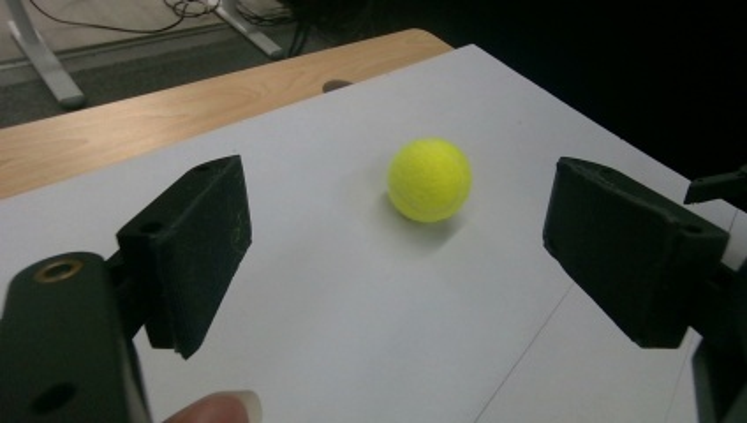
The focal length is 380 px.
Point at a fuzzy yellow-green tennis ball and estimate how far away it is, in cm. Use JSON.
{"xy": [428, 178], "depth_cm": 27.5}
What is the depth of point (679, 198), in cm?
43.6
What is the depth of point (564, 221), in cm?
9.7
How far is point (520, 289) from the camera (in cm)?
29.6
